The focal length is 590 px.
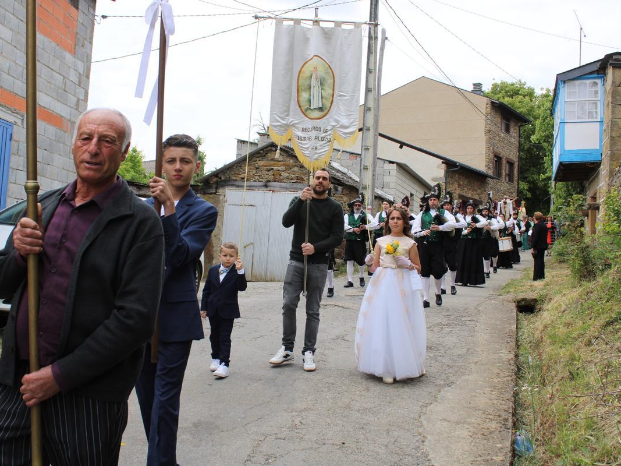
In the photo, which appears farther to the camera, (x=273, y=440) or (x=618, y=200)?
(x=618, y=200)

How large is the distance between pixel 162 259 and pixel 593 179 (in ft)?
73.4

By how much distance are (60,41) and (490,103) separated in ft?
93.6

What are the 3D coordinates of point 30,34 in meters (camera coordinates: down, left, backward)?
(-0.74, 1.05, -2.18)

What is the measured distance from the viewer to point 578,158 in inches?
780

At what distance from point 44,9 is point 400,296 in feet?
27.3

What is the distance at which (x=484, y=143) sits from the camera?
114 feet

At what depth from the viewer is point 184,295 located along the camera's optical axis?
3.39 metres

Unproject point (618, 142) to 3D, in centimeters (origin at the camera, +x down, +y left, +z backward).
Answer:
(-219, -748, -1439)

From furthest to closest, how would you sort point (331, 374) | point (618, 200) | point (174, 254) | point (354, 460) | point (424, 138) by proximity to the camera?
point (424, 138) > point (618, 200) > point (331, 374) > point (354, 460) > point (174, 254)

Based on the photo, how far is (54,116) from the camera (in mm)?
10643

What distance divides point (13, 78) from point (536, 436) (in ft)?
30.8

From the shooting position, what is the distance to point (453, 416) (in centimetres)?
482

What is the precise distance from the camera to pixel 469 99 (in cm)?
3424

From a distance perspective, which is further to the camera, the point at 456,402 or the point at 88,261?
the point at 456,402

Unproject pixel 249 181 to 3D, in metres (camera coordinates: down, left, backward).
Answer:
(-1.66, 1.95, -18.90)

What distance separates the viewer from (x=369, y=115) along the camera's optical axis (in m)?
15.8

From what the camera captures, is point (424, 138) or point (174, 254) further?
point (424, 138)

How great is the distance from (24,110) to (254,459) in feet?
27.7

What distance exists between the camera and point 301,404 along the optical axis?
5078 mm

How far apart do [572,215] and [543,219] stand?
1.58 meters

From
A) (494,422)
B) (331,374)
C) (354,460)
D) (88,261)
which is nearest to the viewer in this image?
(88,261)

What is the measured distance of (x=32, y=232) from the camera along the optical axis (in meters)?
2.07
